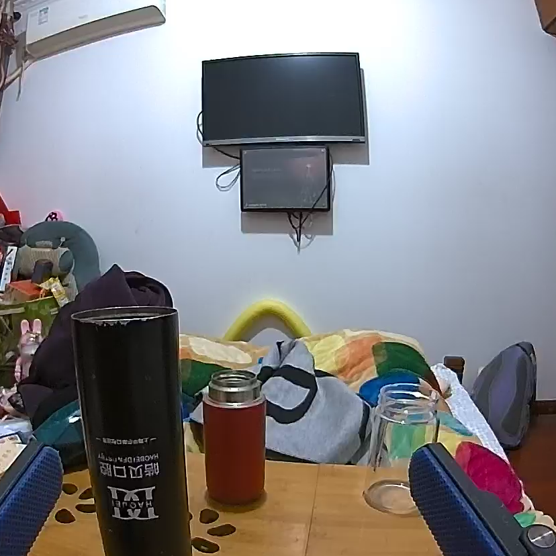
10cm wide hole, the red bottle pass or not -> yes
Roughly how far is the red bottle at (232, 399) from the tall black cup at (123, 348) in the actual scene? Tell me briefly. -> Estimated: 18.2cm.
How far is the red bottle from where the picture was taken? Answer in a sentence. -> It's about 37.5cm away.
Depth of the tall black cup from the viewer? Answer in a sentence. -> Its depth is about 21.0cm.
